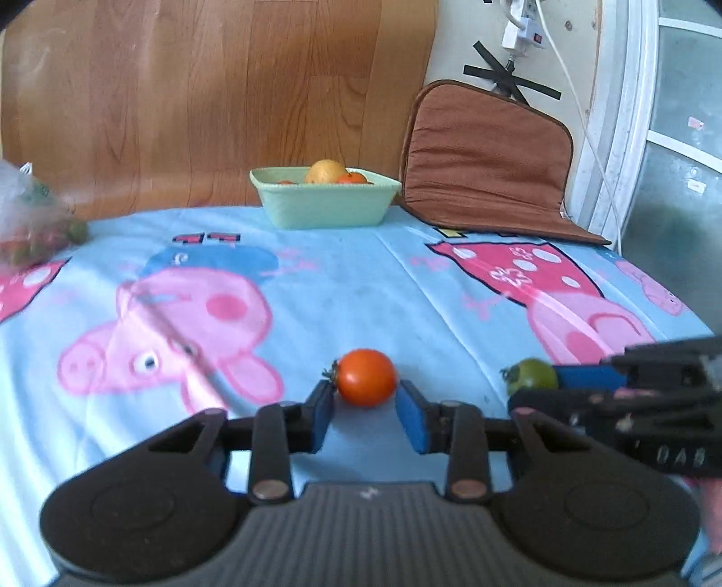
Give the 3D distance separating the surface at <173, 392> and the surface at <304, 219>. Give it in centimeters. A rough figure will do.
25 cm
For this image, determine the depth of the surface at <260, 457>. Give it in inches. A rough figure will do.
3 in
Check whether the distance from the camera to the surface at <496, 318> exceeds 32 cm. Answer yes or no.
no
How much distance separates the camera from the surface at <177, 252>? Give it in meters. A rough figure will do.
0.28 m
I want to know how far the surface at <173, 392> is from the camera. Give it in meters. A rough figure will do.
0.15 m
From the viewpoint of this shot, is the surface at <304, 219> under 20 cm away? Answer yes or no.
no
